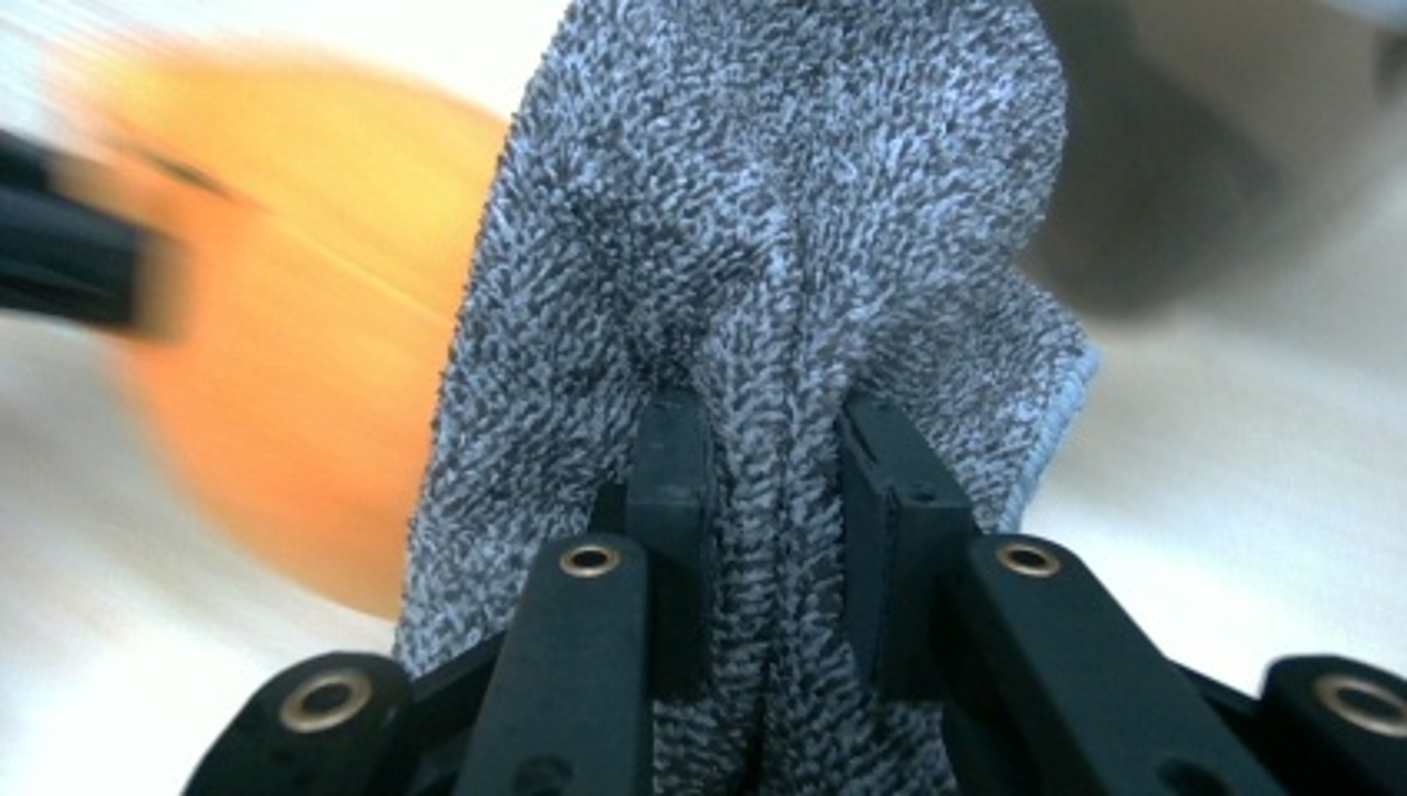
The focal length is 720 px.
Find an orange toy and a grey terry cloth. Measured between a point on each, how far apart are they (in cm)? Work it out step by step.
Orange toy: pixel (300, 167), depth ≈ 13.6 cm
Grey terry cloth: pixel (764, 207), depth ≈ 9.0 cm
Difference across the image ≈ 8.6 cm
Depth difference = 13.6 - 9.0 = 4.6 cm
Straight-line distance = sqrt(difference across the image^2 + depth difference^2) = sqrt(8.6^2 + 4.6^2) = 9.8 cm
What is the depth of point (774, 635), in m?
0.087
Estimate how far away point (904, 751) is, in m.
0.085
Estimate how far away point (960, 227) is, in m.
0.098
